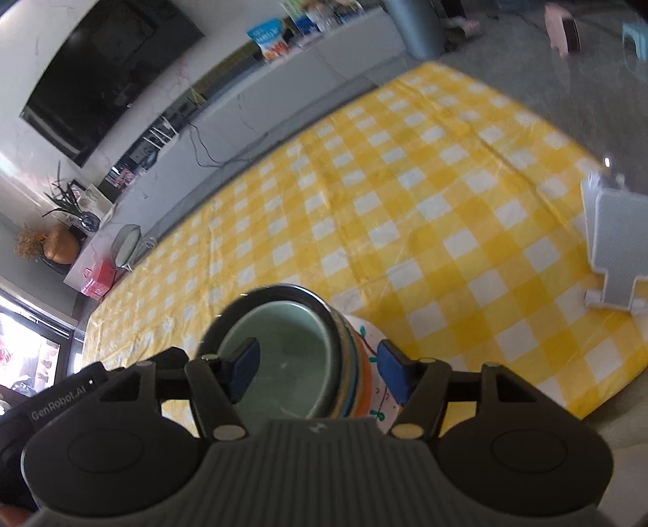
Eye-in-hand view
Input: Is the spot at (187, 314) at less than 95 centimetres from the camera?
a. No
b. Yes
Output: b. Yes
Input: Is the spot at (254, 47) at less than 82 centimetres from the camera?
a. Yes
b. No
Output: b. No
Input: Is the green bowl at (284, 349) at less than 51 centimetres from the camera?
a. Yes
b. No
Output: a. Yes
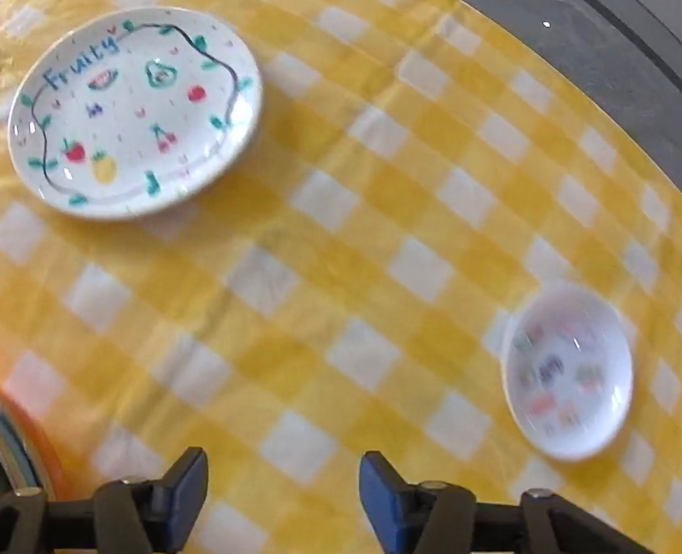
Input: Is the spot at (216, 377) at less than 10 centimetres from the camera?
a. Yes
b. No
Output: b. No
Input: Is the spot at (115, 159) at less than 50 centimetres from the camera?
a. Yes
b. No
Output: a. Yes
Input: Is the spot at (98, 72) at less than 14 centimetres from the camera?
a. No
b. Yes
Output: a. No
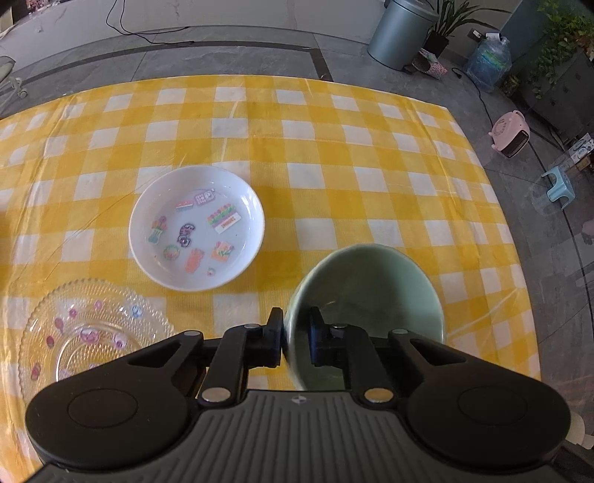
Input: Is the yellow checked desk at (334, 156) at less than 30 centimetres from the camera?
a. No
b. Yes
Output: b. Yes
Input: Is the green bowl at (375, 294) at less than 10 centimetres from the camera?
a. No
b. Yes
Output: a. No
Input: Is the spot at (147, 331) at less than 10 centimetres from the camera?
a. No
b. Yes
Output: a. No
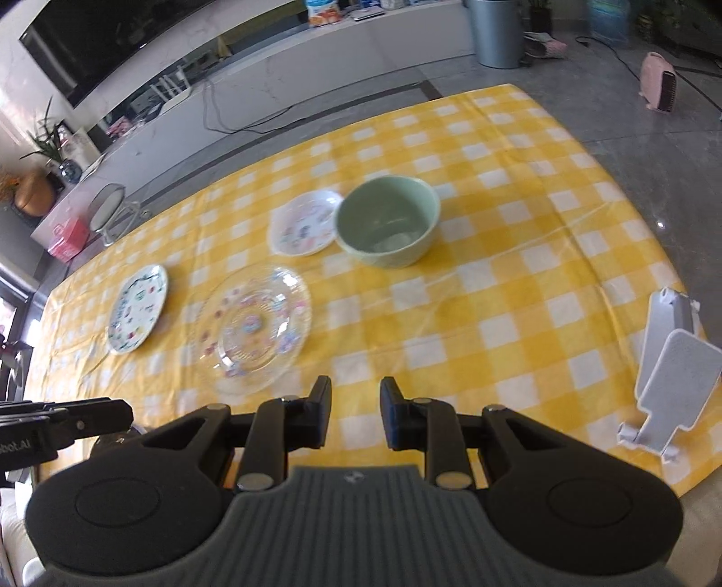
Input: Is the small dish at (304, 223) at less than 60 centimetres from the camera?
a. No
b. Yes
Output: b. Yes
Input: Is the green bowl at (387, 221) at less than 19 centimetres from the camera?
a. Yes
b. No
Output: b. No
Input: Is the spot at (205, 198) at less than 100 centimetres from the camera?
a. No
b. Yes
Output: b. Yes
